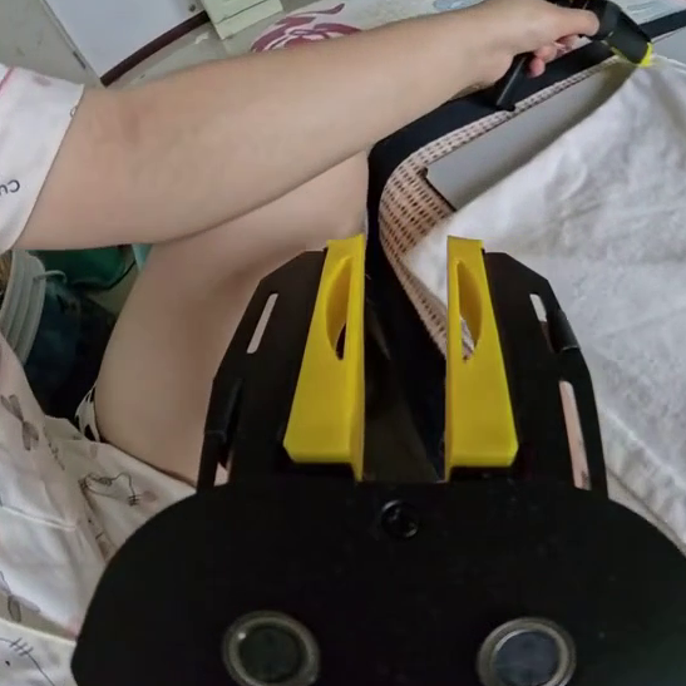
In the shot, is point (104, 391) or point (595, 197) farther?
point (104, 391)

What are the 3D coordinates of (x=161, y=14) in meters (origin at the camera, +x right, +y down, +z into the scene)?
(-1.789, -2.656, 2.024)

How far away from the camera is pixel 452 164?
0.946ft

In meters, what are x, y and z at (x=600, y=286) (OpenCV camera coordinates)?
(0.175, -0.031, 0.199)

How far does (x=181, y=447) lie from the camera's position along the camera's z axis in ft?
0.978

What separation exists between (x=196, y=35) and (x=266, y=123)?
3.448 meters

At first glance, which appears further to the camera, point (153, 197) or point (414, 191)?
point (414, 191)

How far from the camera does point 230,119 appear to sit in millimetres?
189

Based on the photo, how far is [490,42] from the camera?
0.666 feet

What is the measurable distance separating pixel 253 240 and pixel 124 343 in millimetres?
161

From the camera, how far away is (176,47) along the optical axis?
226.9cm

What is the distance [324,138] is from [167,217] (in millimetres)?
121

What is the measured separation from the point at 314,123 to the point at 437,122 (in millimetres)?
183

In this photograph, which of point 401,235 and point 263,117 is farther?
point 401,235

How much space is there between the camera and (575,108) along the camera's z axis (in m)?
0.263

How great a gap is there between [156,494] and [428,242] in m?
0.317

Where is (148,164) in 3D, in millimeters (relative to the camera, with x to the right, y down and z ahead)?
(-128, -102, 189)

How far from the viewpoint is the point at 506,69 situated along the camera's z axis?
9.62 inches

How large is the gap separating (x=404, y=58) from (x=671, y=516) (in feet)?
1.203

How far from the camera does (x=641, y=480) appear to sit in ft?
0.543

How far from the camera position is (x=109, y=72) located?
2.295 m
